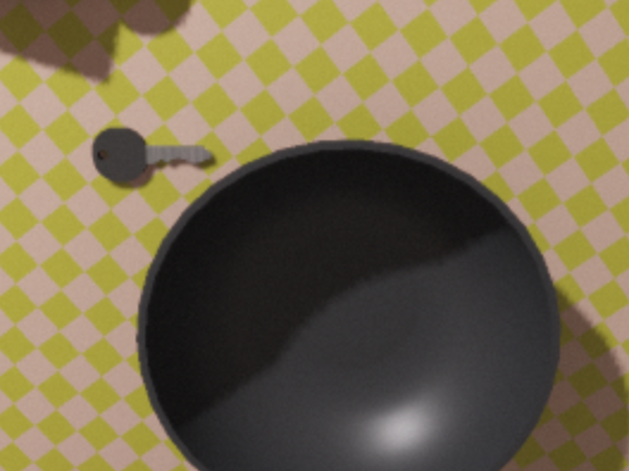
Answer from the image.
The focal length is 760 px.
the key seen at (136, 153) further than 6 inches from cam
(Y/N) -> Y
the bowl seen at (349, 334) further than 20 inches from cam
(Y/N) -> N
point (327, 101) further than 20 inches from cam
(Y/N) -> N
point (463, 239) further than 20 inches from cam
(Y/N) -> N
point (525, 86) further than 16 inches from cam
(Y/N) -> N
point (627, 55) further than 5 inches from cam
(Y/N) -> Y
